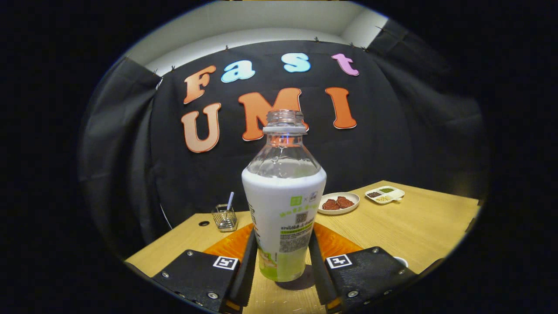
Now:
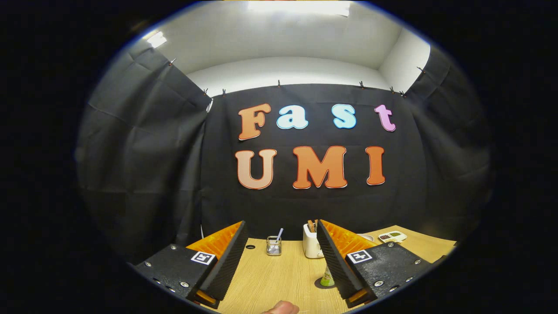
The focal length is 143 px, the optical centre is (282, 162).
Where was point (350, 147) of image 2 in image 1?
[306, 88]
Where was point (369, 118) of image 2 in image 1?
[325, 63]
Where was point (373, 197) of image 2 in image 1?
[346, 144]
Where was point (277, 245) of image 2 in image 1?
[230, 217]
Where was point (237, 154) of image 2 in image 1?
[182, 119]
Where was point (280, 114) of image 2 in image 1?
[226, 71]
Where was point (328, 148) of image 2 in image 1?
[279, 91]
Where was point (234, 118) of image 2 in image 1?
[180, 87]
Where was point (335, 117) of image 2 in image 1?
[286, 64]
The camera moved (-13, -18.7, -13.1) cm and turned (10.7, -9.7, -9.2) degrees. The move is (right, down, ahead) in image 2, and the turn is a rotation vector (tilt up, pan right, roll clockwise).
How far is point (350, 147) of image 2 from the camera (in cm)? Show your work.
In image 1: (306, 88)
Lens distortion: too large to triangulate
Estimated depth ≈ 86.7 cm
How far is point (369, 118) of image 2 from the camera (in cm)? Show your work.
In image 1: (325, 63)
Lens distortion: too large to triangulate
Estimated depth ≈ 91.3 cm
